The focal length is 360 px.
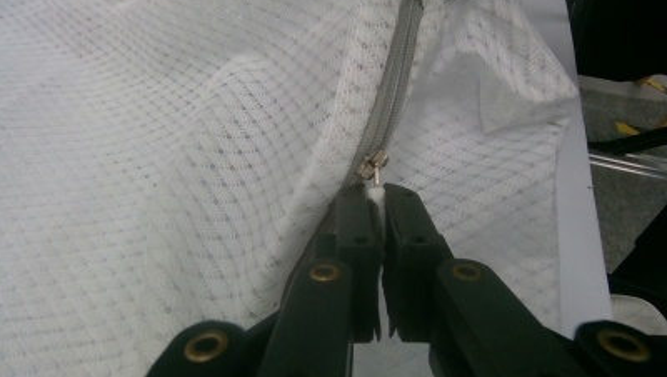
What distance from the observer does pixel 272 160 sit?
121mm

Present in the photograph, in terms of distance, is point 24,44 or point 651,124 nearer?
point 24,44

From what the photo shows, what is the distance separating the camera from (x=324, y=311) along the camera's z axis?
0.202ft

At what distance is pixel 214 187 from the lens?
127 mm

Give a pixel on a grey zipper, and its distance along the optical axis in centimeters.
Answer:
(394, 92), 10.7 centimeters

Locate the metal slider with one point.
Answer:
(371, 167)

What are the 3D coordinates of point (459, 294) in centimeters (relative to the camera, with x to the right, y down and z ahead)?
(2.2, 1.8, 6.2)

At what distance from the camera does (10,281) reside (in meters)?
0.139

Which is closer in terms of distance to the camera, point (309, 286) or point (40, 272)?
point (309, 286)

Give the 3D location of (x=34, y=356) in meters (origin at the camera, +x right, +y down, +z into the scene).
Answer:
(-0.102, 0.057, 0.124)

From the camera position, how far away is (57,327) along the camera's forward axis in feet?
0.426

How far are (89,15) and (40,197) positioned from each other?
14.8 centimetres

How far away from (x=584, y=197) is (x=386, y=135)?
0.396ft

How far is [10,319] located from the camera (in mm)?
131

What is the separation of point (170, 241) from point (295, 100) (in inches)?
3.02

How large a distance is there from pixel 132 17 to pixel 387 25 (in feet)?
0.669

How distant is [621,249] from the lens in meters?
0.899

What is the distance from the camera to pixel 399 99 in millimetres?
109

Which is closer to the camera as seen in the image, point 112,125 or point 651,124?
point 112,125
